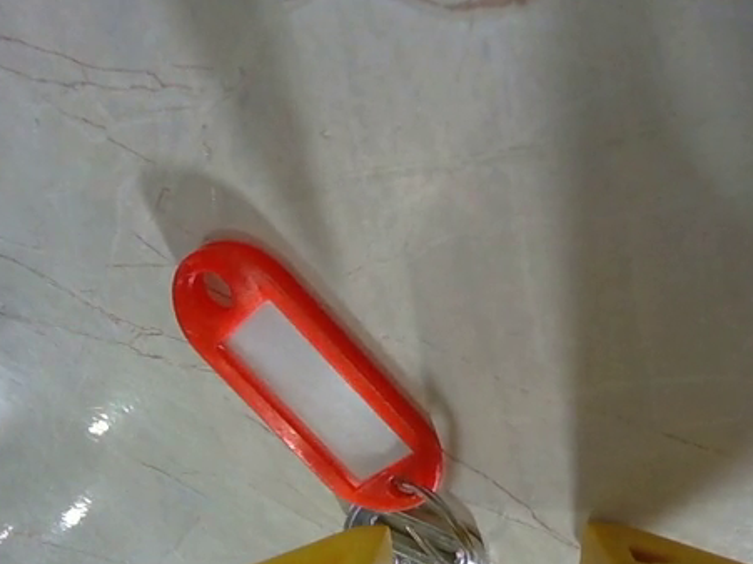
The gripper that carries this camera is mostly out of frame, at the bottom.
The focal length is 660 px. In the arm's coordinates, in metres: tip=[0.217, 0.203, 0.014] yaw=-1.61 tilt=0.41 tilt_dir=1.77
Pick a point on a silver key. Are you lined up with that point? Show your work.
Silver key: pixel (439, 553)
Spot straight below the gripper: (503, 525)
Gap right in the picture ≈ -0.011 m
Gap up in the picture ≈ -0.009 m
Picture right, in the arm's axes = (cos(yaw), sin(yaw)) = (cos(-1.61), sin(-1.61)) = (-0.039, -0.999)
Picture up, in the arm's axes = (-sin(yaw), cos(yaw)) = (0.999, -0.039)
Move = gap right * picture right + gap up * picture up = -0.011 * (-0.039, -0.999) + (-0.009) * (0.999, -0.039) = (-0.009, 0.011) m
Goal = tip + move = (0.217, 0.203) + (-0.009, 0.011) = (0.208, 0.214) m
Distance to move = sqrt((-0.009)^2 + 0.011^2) = 0.014 m
Lined up (within 0.02 m)? 0.014 < 0.02, so yes
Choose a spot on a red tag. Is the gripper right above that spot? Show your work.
Red tag: pixel (257, 327)
Spot straight below the gripper: (503, 525)
Gap right in the picture ≈ -0.038 m
Gap up in the picture ≈ 0.028 m
Picture right, in the arm's axes = (cos(yaw), sin(yaw)) = (cos(-1.61), sin(-1.61)) = (-0.039, -0.999)
Picture up, in the arm's axes = (-sin(yaw), cos(yaw)) = (0.999, -0.039)
Move = gap right * picture right + gap up * picture up = -0.038 * (-0.039, -0.999) + 0.028 * (0.999, -0.039) = (0.029, 0.037) m
Goal = tip + move = (0.217, 0.203) + (0.029, 0.037) = (0.246, 0.240) m
Distance to move = sqrt(0.029^2 + 0.037^2) = 0.047 m
Lined up (within 0.02 m)? 0.047 >= 0.02, so no
